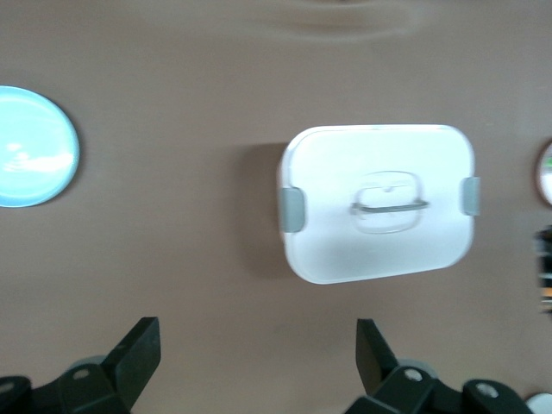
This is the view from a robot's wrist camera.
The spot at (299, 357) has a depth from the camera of 67.7 centimeters.
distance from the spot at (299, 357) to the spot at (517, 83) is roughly 76.8 centimeters
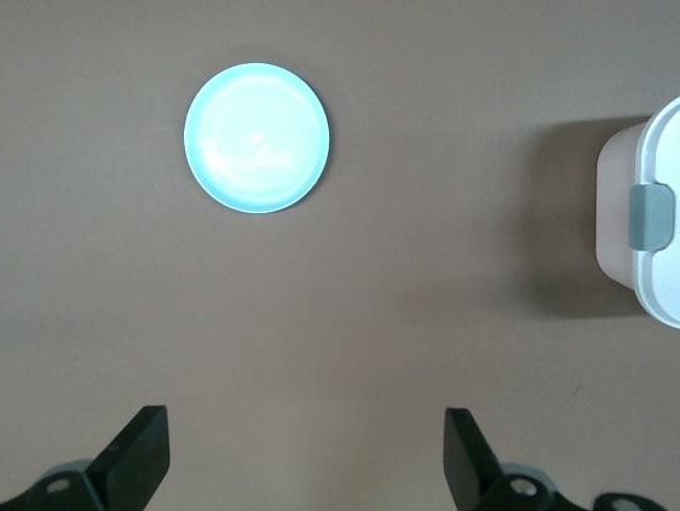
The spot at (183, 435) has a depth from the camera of 67.5 centimeters.
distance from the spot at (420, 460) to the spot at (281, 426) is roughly 20.5 centimeters
